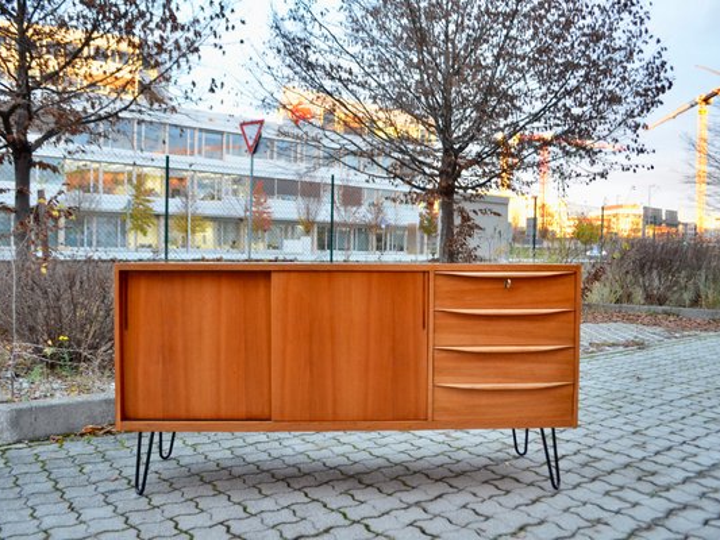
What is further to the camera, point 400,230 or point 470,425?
point 400,230

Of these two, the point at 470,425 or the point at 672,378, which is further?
the point at 672,378

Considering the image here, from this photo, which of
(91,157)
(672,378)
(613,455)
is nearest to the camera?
(613,455)

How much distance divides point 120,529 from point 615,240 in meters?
12.4

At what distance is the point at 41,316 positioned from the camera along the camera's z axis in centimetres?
541

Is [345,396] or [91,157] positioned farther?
[91,157]

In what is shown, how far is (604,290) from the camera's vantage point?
512 inches

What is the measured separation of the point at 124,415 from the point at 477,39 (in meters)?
5.87

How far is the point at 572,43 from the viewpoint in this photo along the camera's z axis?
7.52 meters

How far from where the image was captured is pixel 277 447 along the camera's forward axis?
3.92 m

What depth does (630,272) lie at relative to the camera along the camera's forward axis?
13.0 m

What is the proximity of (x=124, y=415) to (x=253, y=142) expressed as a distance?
7121mm

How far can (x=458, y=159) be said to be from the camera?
306 inches

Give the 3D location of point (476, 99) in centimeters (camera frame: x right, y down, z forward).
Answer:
(132, -195, 737)

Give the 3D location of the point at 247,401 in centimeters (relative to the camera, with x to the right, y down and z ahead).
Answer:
(-54, 63, 307)

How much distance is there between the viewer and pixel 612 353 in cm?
775

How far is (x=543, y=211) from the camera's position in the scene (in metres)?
14.8

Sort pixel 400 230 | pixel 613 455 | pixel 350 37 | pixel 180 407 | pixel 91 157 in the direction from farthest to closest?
pixel 400 230 > pixel 91 157 > pixel 350 37 > pixel 613 455 > pixel 180 407

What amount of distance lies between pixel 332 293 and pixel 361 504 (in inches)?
39.3

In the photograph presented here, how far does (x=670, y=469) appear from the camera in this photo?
11.8 ft

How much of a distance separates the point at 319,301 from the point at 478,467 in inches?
54.3

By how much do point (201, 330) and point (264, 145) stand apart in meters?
7.21

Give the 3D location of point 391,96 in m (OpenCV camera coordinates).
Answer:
(0.37, -2.09, 7.76)
